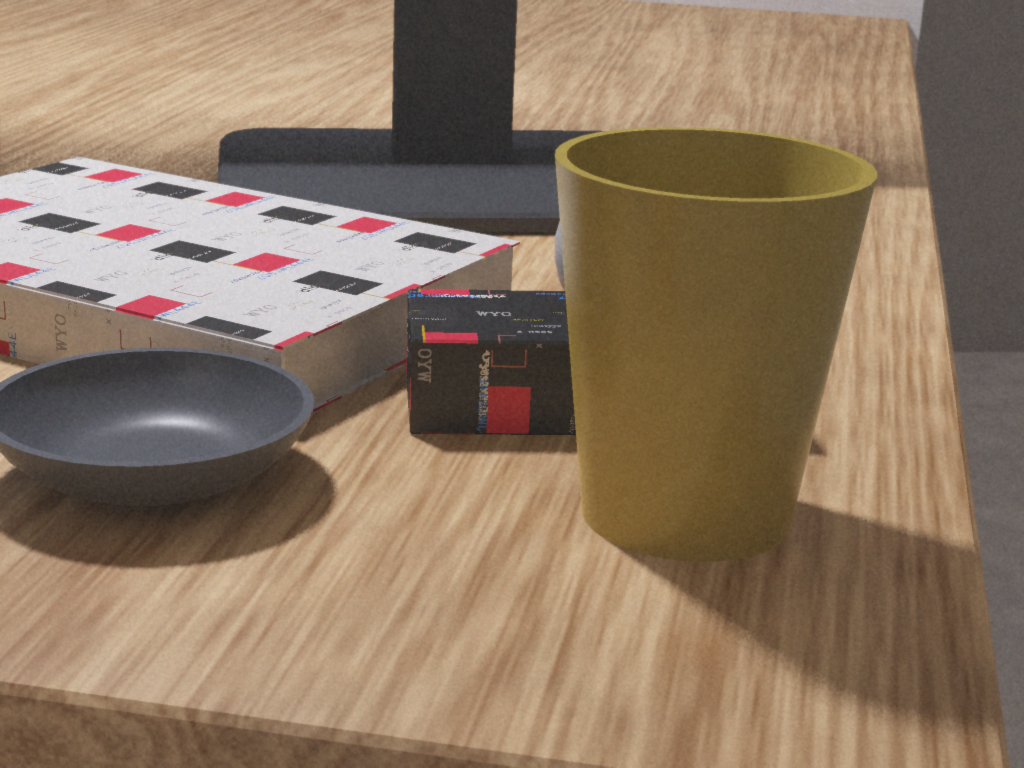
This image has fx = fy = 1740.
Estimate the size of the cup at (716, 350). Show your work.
Physical size ≈ 12.0 cm
Opposite edges: (716, 129), (716, 560)
Size in the image = 560 − 129 = 431 px
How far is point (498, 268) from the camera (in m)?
0.638
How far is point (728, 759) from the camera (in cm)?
36.8
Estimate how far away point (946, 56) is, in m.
2.875
